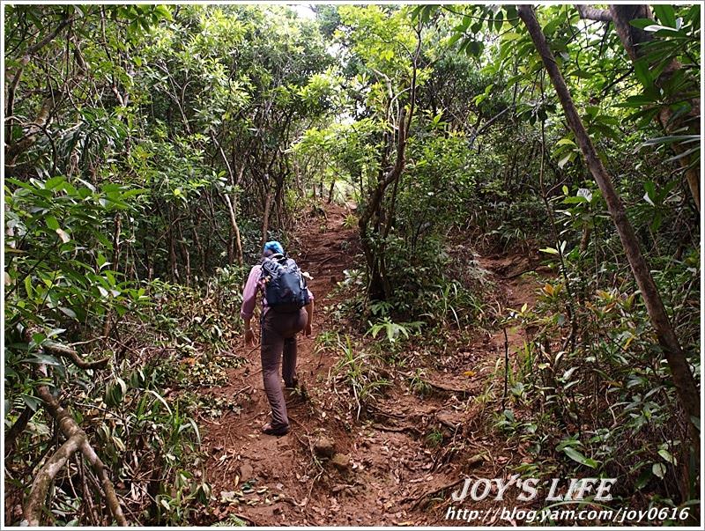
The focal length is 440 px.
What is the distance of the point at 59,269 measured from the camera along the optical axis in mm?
2238

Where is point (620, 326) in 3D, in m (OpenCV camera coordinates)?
(1.83, 0.42, 3.01)

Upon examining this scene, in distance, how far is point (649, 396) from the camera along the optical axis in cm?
272

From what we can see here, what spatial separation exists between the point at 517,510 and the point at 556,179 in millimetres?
6162

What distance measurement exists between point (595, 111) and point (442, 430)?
10.0ft

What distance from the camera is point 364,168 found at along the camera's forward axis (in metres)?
6.84

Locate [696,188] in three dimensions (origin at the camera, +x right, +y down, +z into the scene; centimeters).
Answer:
(165, -37, 211)

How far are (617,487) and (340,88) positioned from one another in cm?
789

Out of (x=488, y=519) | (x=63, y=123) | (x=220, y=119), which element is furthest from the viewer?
(x=220, y=119)

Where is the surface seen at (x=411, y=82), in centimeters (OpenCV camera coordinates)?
(80, -246, 591)

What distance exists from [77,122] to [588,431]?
15.2 feet

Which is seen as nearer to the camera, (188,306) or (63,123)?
(63,123)

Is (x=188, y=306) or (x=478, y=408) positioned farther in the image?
(x=188, y=306)

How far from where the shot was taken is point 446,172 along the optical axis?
673 centimetres

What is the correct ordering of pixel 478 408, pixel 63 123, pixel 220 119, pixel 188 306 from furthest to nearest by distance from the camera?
pixel 220 119
pixel 188 306
pixel 478 408
pixel 63 123

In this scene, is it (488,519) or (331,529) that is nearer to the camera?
(331,529)

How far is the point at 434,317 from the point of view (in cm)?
654

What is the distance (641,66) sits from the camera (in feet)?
6.66

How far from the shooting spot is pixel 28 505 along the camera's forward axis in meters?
1.85

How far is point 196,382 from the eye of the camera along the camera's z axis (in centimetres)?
523

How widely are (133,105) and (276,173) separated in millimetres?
4825

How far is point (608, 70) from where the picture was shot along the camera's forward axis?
3064 mm

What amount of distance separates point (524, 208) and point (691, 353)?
21.5 feet
